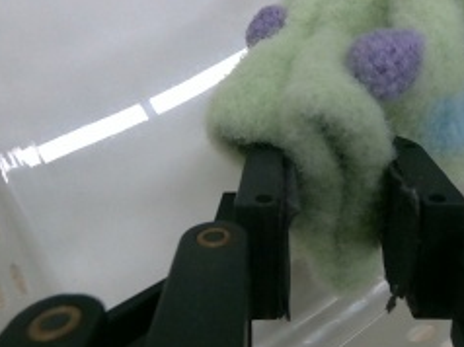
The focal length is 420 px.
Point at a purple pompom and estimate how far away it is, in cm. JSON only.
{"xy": [385, 51], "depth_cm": 8.3}
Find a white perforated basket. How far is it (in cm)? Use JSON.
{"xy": [69, 10], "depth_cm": 14.0}
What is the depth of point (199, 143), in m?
0.146
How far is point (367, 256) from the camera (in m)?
0.095
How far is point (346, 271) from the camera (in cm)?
9.6
